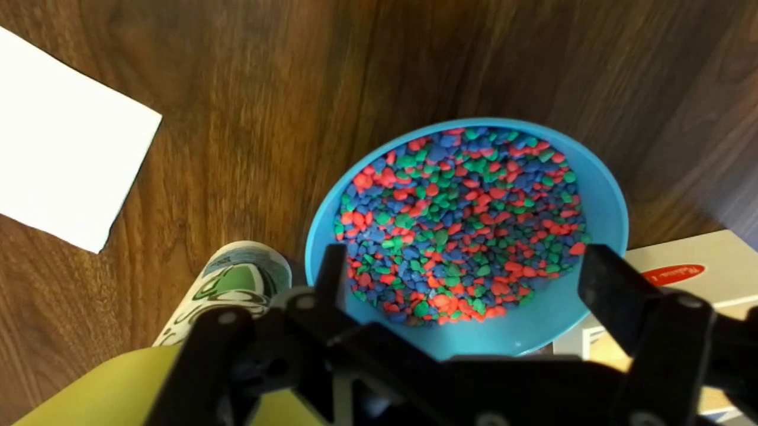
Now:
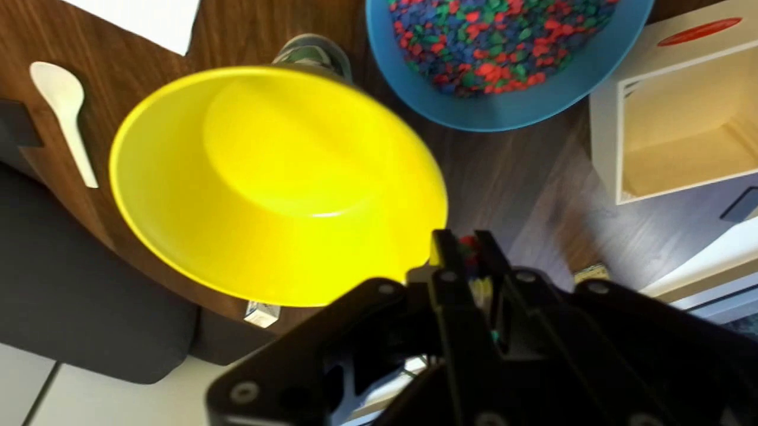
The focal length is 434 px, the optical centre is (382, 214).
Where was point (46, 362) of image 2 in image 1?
out of view
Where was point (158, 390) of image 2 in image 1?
out of view
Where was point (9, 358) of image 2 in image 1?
out of view
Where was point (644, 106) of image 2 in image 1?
hidden
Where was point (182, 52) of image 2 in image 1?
[96, 250]
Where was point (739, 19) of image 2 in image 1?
[702, 267]
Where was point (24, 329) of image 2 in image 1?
out of view
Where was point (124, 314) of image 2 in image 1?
out of view
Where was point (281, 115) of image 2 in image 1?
hidden
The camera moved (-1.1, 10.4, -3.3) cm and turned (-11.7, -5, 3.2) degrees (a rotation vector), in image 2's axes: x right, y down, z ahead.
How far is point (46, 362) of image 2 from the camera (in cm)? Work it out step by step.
Match in image 1: out of view, so can't triangulate
Depth by eye ≈ 137.1 cm
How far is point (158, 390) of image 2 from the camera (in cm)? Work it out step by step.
Match in image 1: out of view, so can't triangulate
Depth by eye ≈ 155.6 cm
